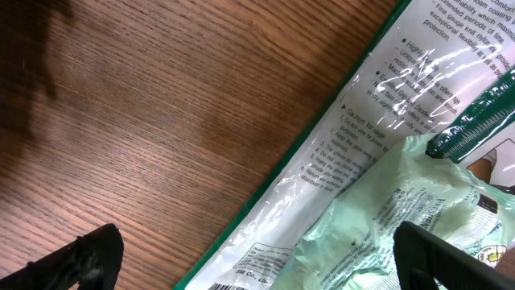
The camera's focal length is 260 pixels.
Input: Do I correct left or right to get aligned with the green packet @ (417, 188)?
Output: Right.
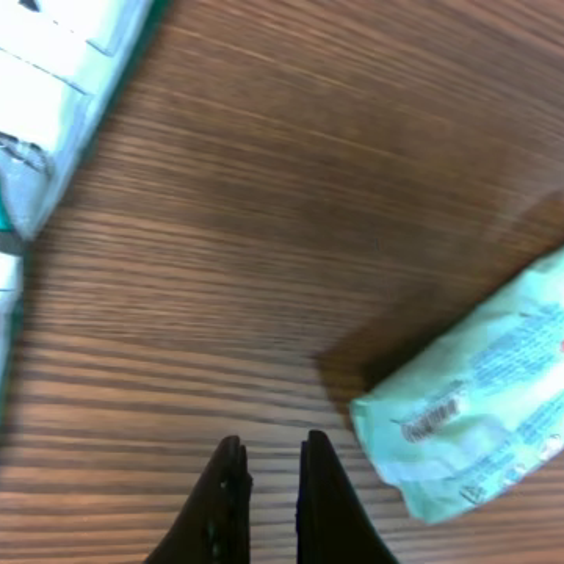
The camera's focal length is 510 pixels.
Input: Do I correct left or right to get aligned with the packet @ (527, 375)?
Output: Right.
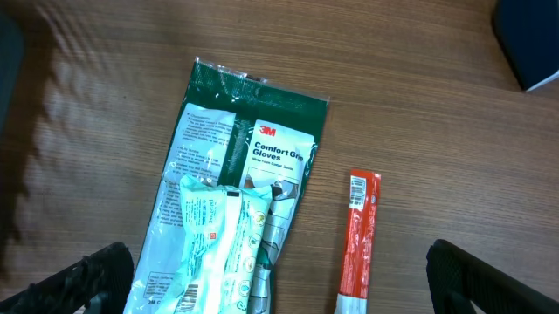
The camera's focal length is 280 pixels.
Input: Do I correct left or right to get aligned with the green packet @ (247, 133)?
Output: Left.
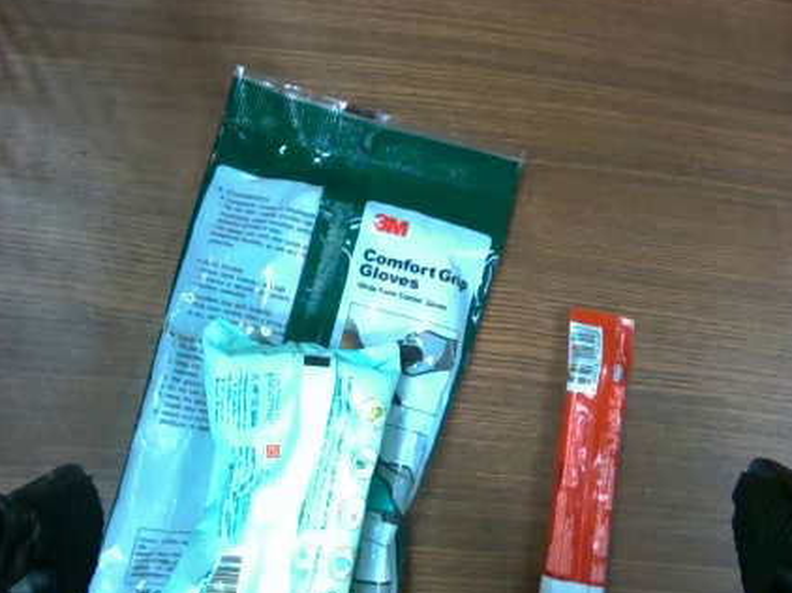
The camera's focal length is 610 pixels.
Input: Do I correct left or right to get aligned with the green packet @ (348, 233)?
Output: Left.
